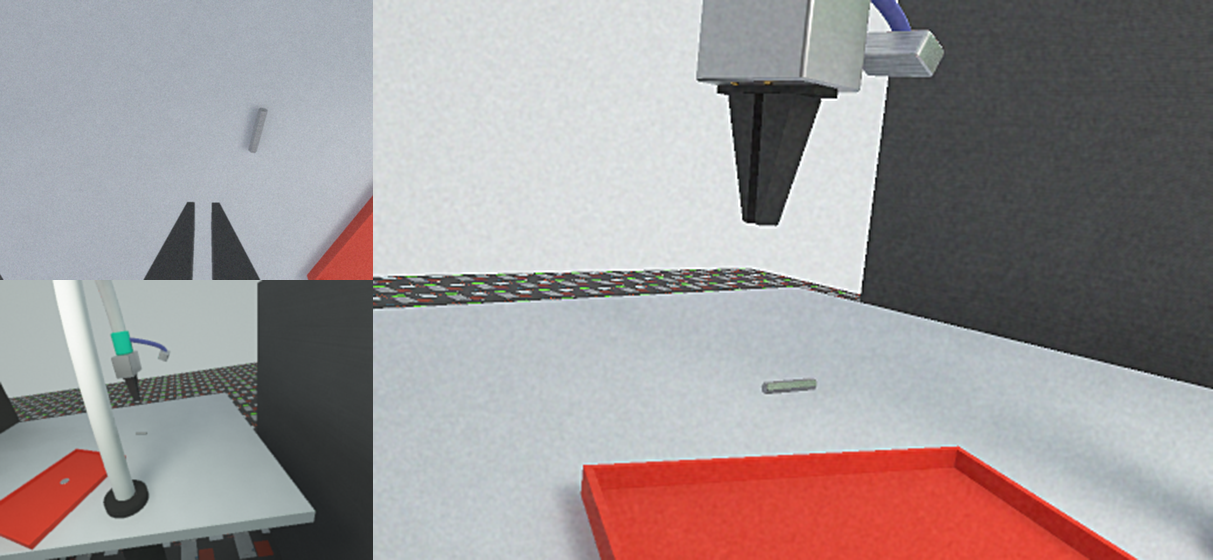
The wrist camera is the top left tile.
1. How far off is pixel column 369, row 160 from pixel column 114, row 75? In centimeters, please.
~23.6 cm
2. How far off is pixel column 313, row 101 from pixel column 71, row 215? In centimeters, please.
~26.3 cm
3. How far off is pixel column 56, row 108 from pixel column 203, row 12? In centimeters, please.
~14.8 cm
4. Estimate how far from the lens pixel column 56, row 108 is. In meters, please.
~0.253 m
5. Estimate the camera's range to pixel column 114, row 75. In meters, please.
~0.236 m
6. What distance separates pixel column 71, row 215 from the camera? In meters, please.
~0.310 m
